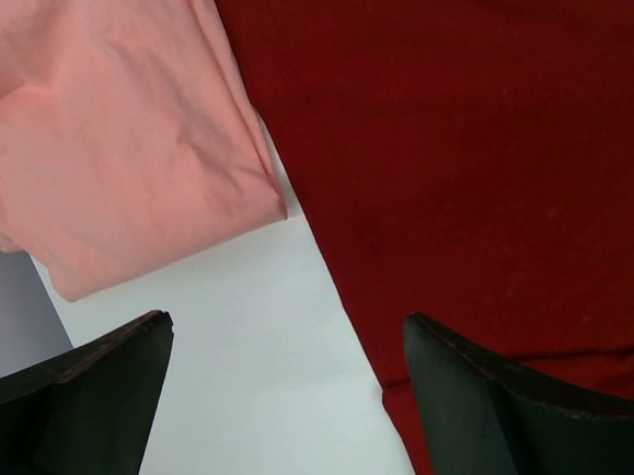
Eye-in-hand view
Does the end effector need a leftward or rightward shift to align with the pink cloth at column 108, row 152? left
Along the gripper's forward direction, how far do the fingertips have left to the pink cloth? I need it in centimetres. around 13.4 cm
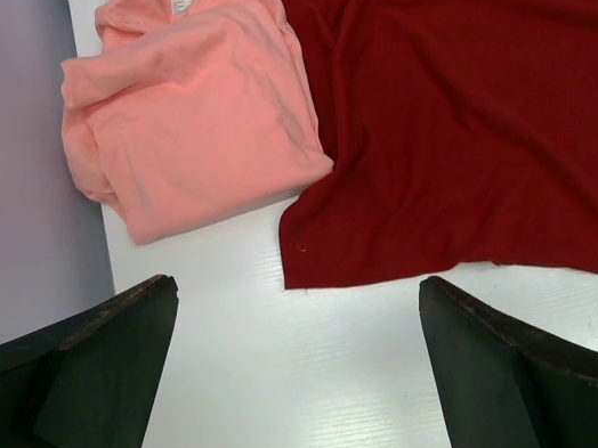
Does the end effector need a leftward or rightward shift to align with the pink cloth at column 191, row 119? left
Along the gripper's forward direction, how far do the fingertips have left to the pink cloth? I need it in centimetres. around 26.6 cm
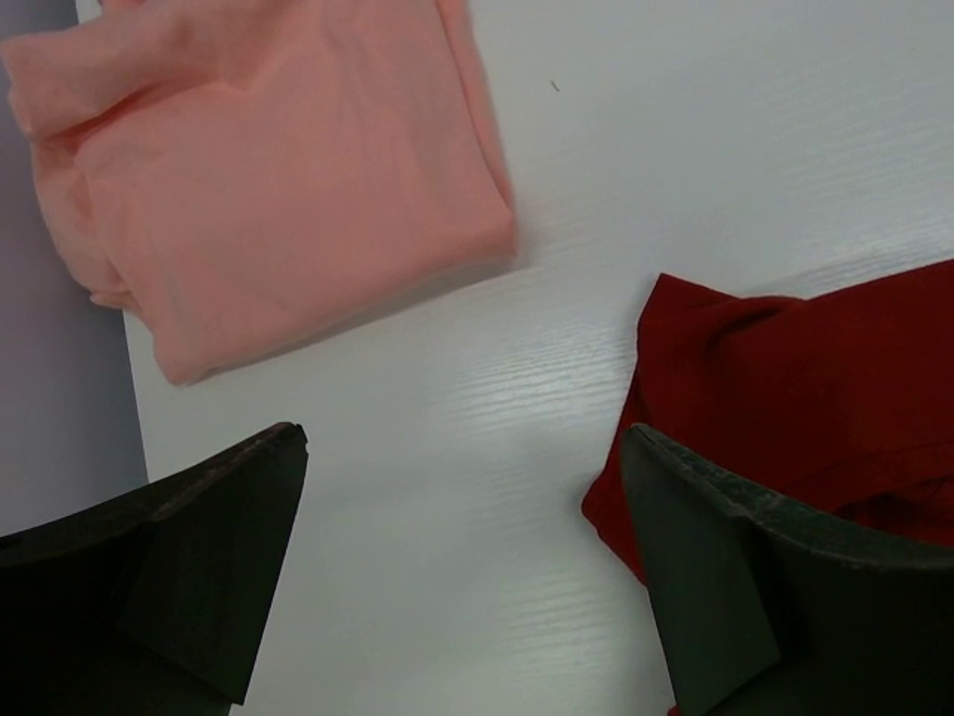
Does the end effector need a leftward or rightward shift to align with the pink cloth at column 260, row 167? left
Along the gripper's forward direction, how far do the fingertips have left to the pink cloth? I need it in centimetres. around 17.2 cm
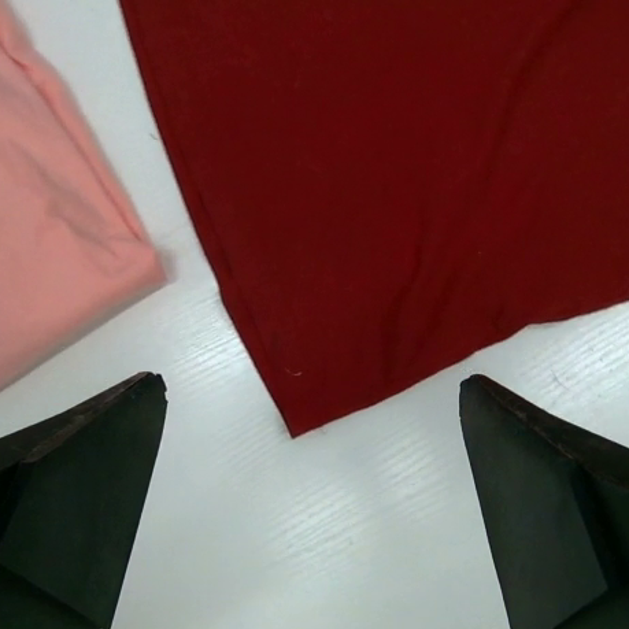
Does the end effector need a leftward or rightward shift to align with the pink cloth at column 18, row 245? left
Along the gripper's forward direction, how far do the fingertips have left to the pink cloth? I need it in centimetres. around 14.7 cm
